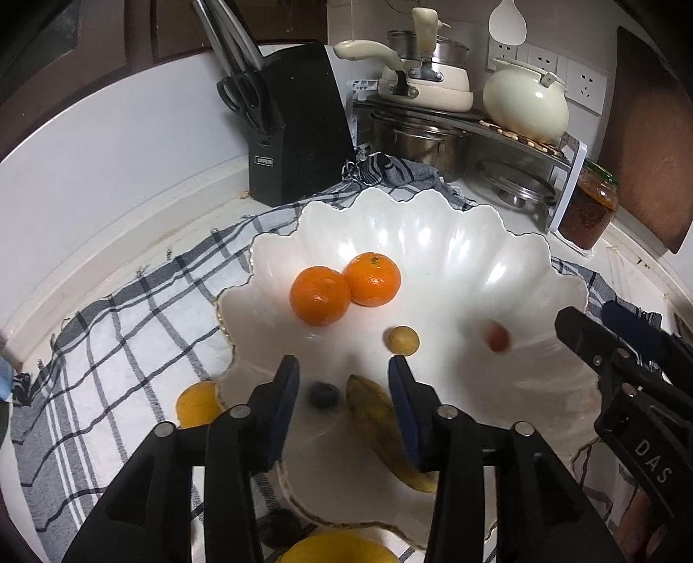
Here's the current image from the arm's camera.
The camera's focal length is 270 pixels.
Question: Using depth, how far is the point at (323, 394) from the small yellow-brown fruit at (403, 340)?
Answer: Roughly 7 centimetres

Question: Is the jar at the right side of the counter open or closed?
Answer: The jar is closed with a lid.

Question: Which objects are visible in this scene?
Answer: Visible objects include a white bowl, two oranges, other fruit, a checked cloth, a black knife block, scissors, pots, a jar, wall sockets and a black gripper.

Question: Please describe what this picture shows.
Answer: The picture shows a black gripper over a kitchen counter, reaching towards a scalloped white bowl of assorted fruit, with a knife block and cookware in the background.

